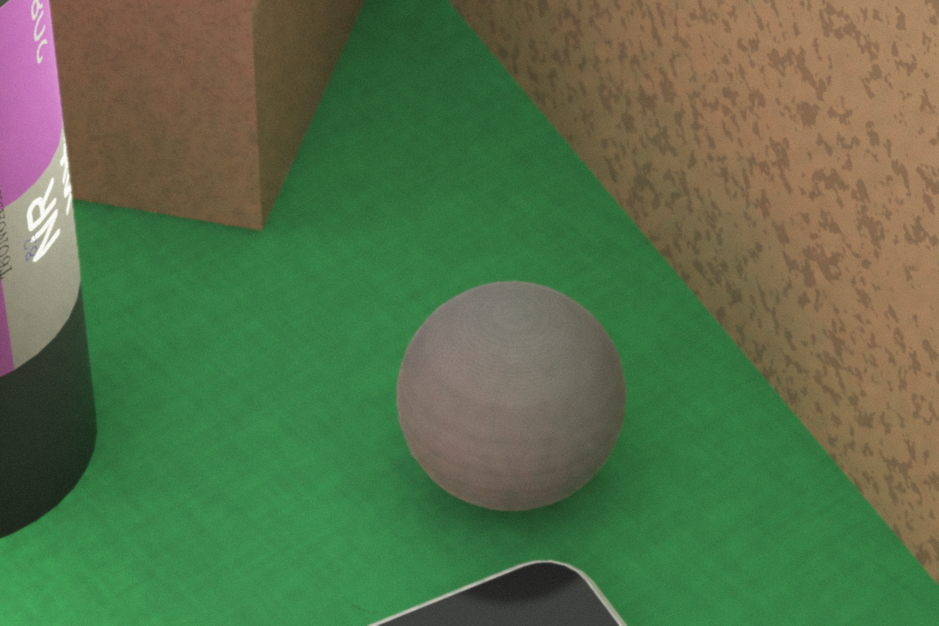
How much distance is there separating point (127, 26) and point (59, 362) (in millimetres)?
82

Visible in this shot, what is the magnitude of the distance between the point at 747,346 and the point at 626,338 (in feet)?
0.08

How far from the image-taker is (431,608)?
466 millimetres

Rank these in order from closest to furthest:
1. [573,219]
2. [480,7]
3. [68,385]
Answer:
[68,385], [573,219], [480,7]

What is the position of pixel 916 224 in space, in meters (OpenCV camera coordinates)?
(0.077, -0.015, 0.450)

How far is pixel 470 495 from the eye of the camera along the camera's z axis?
18.81 inches

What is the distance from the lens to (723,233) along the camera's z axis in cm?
51.9

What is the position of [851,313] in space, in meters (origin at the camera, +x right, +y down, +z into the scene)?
(0.070, 0.000, 0.481)

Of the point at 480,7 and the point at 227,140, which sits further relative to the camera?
the point at 480,7

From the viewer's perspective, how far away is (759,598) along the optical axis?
480mm

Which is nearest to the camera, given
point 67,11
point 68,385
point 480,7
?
point 68,385

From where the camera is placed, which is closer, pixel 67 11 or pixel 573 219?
pixel 67 11

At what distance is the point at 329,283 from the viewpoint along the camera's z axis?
54.0cm

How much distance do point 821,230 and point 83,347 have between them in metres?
0.14

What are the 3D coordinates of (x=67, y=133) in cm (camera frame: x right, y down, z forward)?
(-8.4, -3.8, 54.5)

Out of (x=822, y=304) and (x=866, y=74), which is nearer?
(x=866, y=74)

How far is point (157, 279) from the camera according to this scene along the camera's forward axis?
54.0cm

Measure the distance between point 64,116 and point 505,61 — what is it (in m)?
0.11

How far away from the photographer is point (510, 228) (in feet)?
1.82

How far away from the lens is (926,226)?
44.7 centimetres

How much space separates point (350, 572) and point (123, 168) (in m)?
0.11

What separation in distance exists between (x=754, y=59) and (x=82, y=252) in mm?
151

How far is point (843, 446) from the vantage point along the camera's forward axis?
0.50 m
